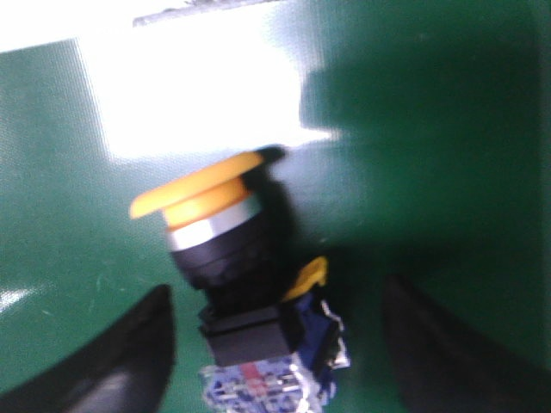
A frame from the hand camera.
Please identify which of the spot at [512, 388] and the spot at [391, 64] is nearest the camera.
The spot at [512, 388]
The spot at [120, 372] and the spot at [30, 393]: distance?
0.6 in
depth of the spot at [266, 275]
4.7 in
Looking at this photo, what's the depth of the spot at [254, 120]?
5.4 in
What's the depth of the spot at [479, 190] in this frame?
5.1 in
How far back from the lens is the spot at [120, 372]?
3.1 in
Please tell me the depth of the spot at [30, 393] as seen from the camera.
2.6 in
